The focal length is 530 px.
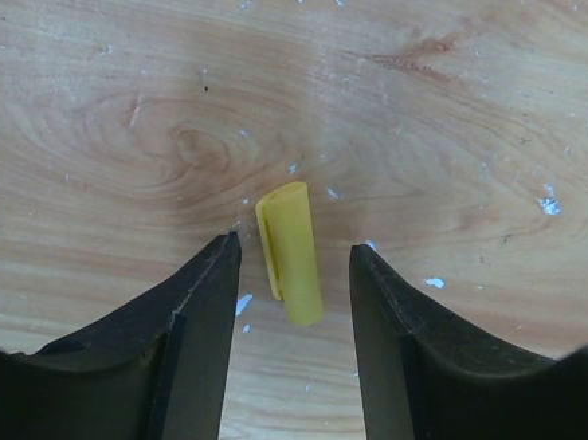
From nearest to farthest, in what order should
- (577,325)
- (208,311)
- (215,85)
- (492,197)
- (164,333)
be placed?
(164,333)
(208,311)
(215,85)
(492,197)
(577,325)

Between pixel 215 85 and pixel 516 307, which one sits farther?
pixel 516 307

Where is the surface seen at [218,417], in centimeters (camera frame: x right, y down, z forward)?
(-1.8, 4.6, 12.4)

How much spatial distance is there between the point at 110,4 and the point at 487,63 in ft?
0.329

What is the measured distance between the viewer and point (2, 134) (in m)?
0.131

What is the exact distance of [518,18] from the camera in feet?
0.456

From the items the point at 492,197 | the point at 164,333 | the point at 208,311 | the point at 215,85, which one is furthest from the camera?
the point at 492,197

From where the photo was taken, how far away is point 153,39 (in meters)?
0.127

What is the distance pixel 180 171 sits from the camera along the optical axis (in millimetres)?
141

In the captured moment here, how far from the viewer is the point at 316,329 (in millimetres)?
167

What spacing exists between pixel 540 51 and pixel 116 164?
4.75 inches

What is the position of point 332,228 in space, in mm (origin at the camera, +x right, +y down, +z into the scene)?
(11, 2, 155)

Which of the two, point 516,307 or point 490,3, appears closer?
point 490,3

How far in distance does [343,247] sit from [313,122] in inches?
1.54

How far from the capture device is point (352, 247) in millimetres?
147

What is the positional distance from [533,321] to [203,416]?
0.406ft

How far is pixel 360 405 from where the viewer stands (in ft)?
0.595

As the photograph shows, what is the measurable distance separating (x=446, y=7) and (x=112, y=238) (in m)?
0.110

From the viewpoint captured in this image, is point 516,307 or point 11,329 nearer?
point 11,329

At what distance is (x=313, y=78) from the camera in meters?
0.137

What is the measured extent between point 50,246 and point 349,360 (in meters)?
0.098

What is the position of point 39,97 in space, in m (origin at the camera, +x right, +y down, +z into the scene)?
(-0.064, -0.031, 0.129)

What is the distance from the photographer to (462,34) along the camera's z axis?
5.45 inches
